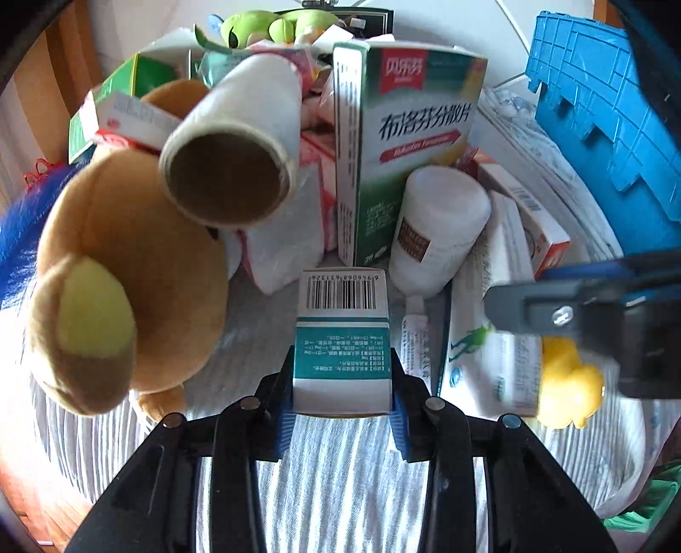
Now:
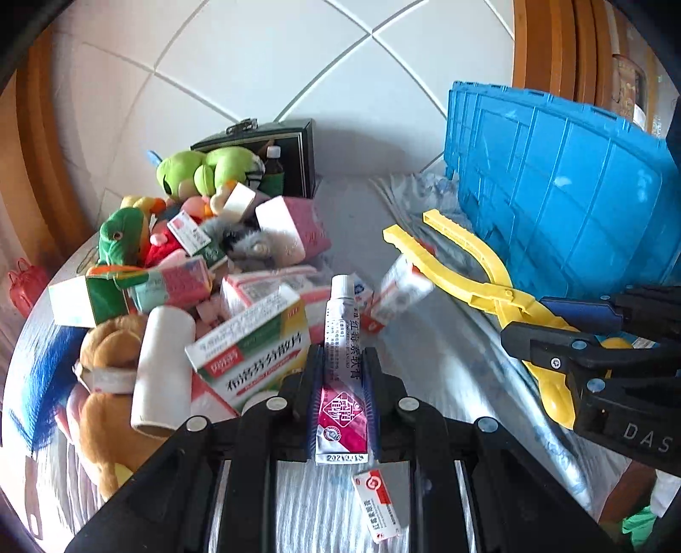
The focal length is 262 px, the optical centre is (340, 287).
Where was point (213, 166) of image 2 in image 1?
[293, 20]
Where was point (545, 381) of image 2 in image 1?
moved
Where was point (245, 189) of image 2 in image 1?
[341, 30]
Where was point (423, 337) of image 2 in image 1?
hidden
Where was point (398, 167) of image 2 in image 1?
hidden
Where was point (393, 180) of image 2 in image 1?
hidden
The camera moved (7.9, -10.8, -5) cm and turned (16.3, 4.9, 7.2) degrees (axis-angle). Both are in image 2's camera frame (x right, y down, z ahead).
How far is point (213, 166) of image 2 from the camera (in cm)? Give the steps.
Same point in image 1: (293, 20)
Lens distortion: too large to triangulate
Estimated depth ≈ 37.9 cm
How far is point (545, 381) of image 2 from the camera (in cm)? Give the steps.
Same point in image 1: it moved, so can't triangulate
Estimated depth ≈ 11.1 cm
